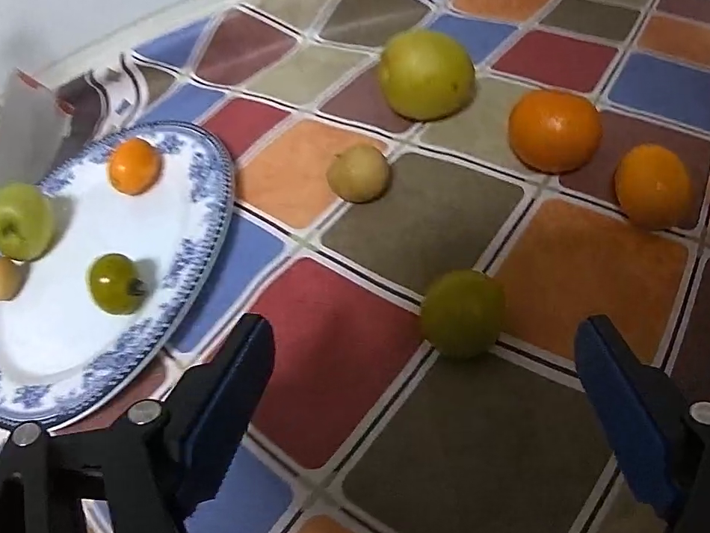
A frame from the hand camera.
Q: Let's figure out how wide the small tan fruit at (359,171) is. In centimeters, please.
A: 2.7 centimeters
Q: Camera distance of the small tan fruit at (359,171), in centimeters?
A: 20.0 centimeters
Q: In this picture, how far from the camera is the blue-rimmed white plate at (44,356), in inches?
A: 6.5 inches
